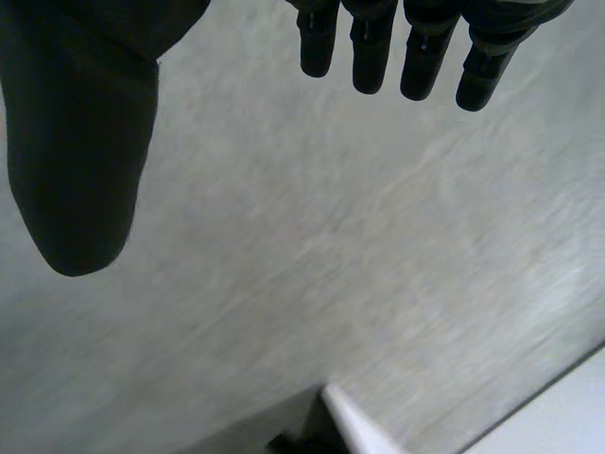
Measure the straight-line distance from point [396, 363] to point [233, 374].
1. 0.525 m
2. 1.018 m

1

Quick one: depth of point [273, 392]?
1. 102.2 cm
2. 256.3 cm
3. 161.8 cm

1

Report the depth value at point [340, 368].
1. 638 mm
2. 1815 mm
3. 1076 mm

3

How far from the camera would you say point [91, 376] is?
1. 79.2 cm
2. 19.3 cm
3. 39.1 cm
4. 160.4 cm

1

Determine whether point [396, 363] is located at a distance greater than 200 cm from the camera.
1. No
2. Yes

1

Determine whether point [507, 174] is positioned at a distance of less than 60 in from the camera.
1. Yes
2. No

1

